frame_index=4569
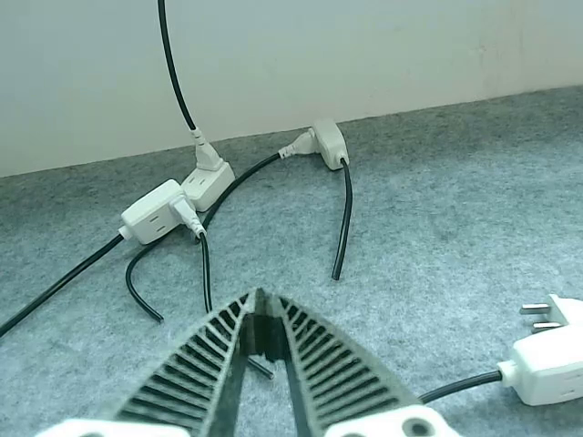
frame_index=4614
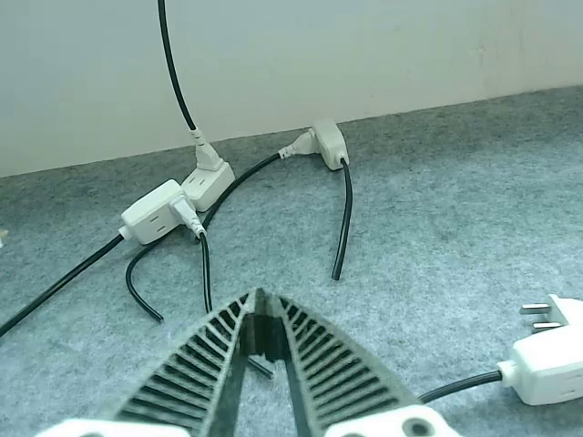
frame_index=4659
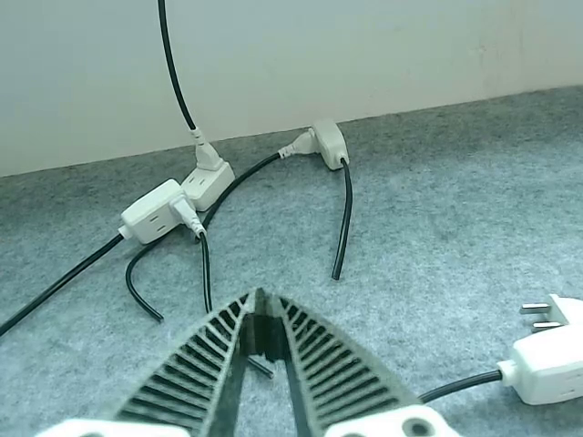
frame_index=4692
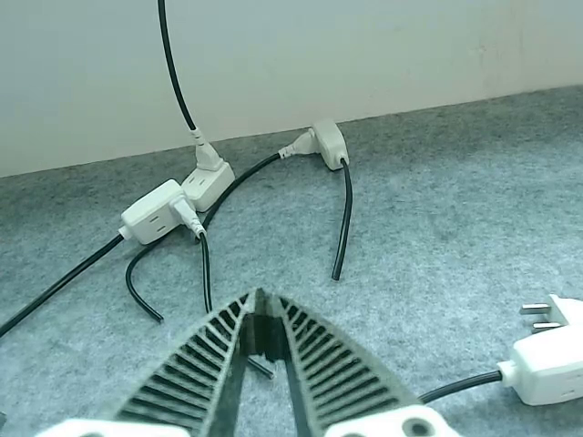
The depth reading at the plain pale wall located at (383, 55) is 0.403 metres.
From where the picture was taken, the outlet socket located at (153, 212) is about 0.305 metres away.
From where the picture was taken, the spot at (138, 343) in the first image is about 0.251 metres away.
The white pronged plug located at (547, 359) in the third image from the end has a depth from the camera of 0.179 metres.
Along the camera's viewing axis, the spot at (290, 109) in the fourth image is 0.432 metres out.
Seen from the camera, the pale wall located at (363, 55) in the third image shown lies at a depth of 0.403 metres.
